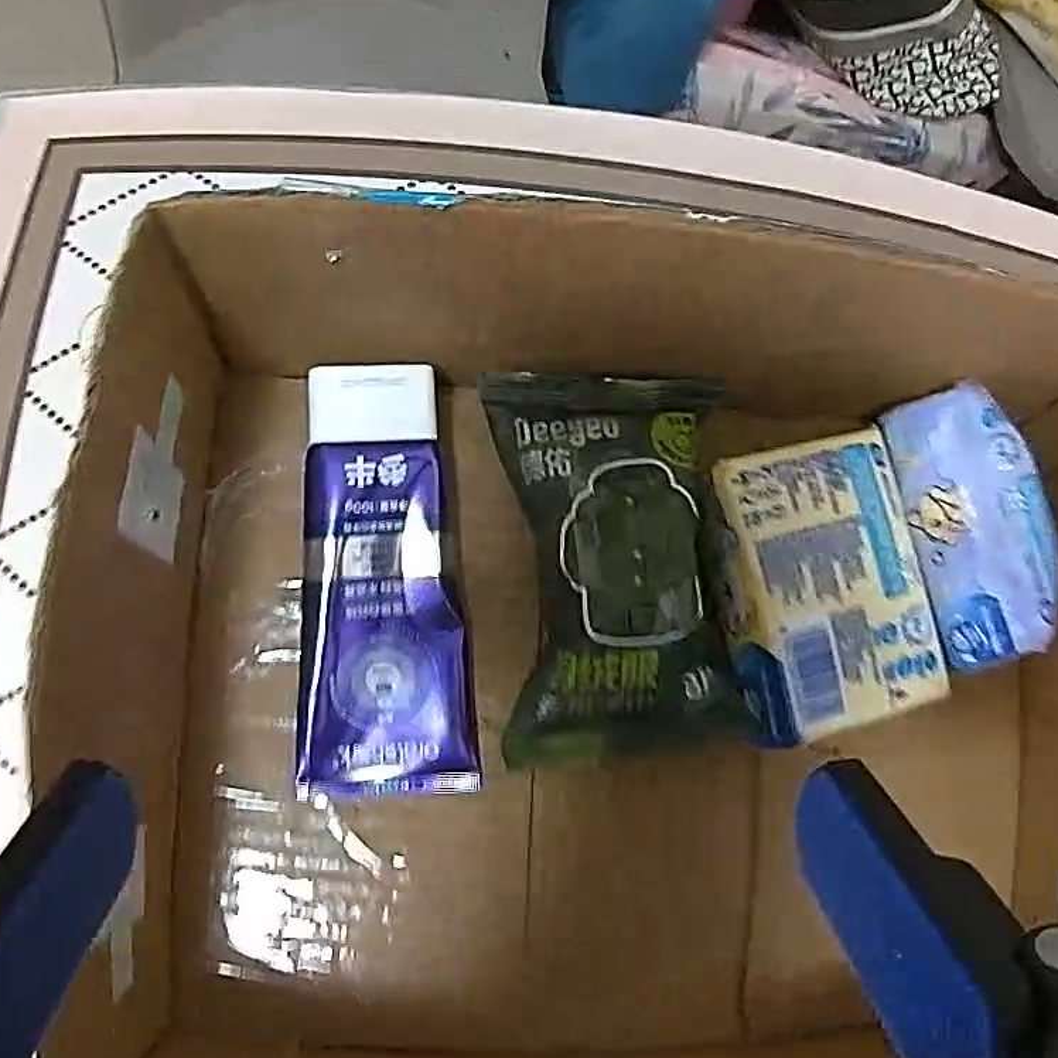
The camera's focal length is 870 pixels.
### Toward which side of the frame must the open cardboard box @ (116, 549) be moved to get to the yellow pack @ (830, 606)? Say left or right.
right

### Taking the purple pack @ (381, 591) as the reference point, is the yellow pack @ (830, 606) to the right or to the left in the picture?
right

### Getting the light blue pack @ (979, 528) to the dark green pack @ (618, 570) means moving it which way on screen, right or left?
left

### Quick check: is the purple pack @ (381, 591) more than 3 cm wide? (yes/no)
Yes.

